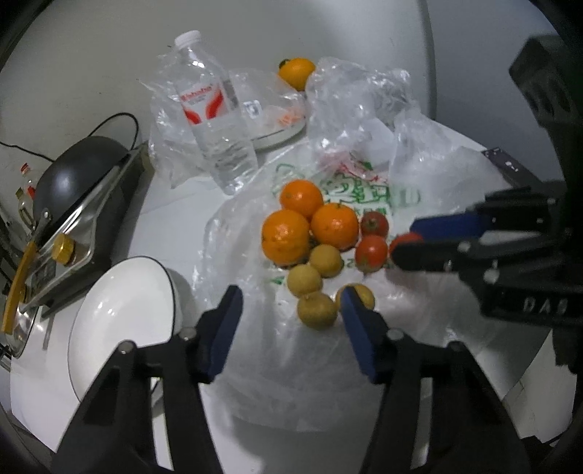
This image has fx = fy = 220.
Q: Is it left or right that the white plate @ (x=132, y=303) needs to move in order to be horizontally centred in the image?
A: Right
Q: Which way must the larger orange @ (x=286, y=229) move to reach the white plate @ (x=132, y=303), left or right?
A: Left
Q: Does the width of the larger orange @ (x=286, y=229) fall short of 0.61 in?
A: No
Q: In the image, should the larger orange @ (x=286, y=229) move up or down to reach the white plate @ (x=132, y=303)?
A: Down
